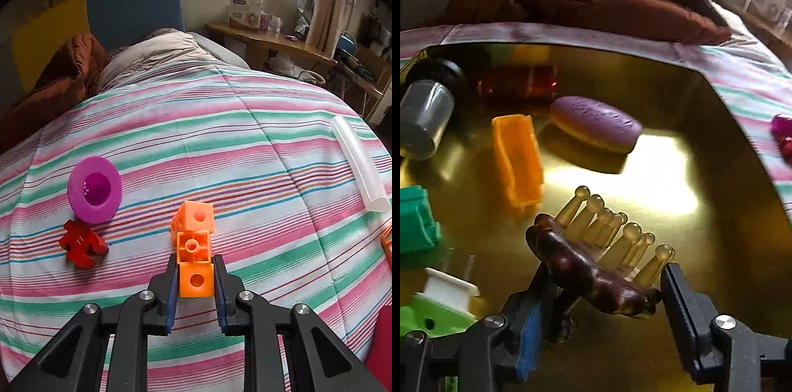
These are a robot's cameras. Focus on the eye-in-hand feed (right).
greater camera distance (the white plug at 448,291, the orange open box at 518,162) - the orange open box
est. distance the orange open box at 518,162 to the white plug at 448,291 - 9 centimetres
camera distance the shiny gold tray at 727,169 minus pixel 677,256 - 3 centimetres
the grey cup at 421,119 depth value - 15 centimetres
